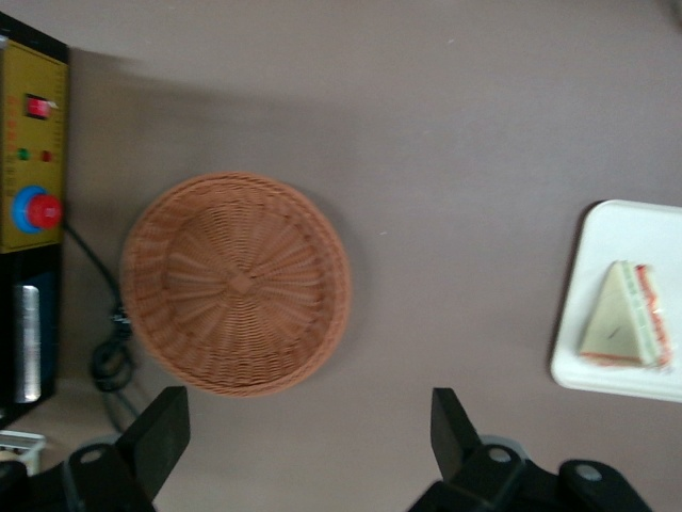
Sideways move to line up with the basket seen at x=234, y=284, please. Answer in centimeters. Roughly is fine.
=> left by 13 centimeters
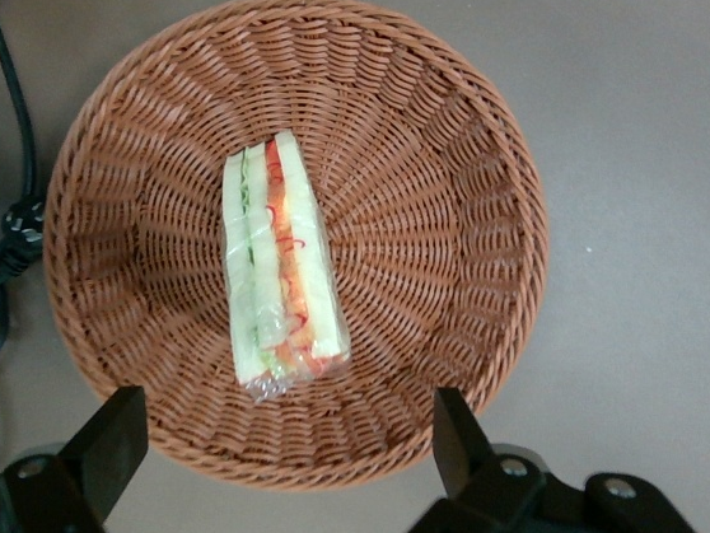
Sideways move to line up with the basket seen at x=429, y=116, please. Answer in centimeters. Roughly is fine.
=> right by 8 centimeters
